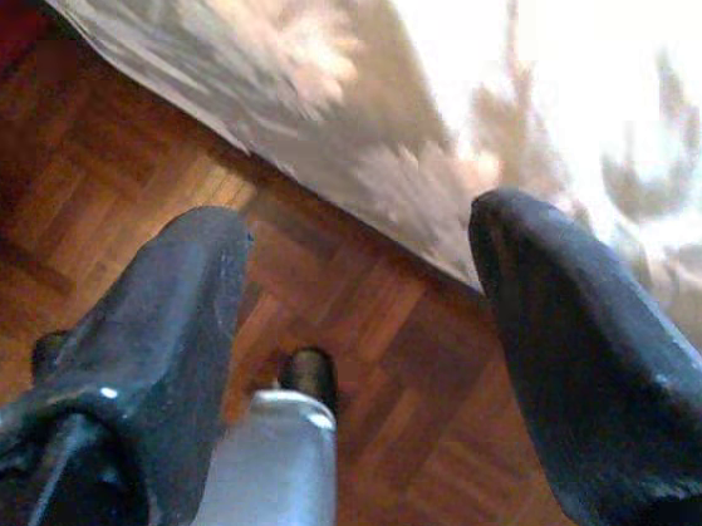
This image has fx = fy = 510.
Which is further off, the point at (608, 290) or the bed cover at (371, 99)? the bed cover at (371, 99)
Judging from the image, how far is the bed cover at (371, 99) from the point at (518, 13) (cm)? 8.6 centimeters
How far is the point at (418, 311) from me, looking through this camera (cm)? 68.3 centimeters
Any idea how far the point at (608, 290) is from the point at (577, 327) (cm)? 0.6 centimeters
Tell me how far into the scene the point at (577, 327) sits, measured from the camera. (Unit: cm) 6.5 centimeters
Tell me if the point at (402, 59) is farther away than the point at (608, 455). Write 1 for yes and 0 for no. 1
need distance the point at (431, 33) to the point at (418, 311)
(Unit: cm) 51.6 centimeters
